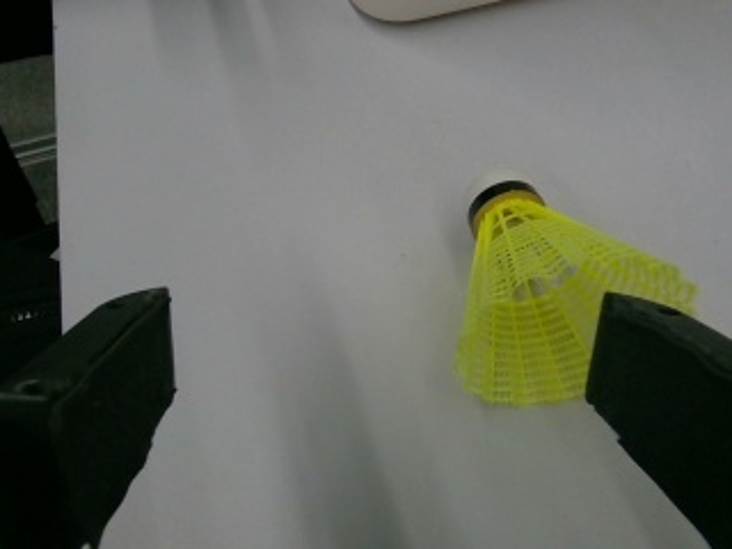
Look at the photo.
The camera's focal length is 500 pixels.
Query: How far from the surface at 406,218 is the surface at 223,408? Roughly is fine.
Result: 10cm
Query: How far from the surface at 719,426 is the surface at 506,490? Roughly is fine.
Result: 9cm
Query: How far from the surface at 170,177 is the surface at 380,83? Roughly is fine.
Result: 11cm
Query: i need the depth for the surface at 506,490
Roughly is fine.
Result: 15cm
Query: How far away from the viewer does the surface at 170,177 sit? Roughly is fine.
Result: 22cm
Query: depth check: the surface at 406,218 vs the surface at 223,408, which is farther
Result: the surface at 406,218
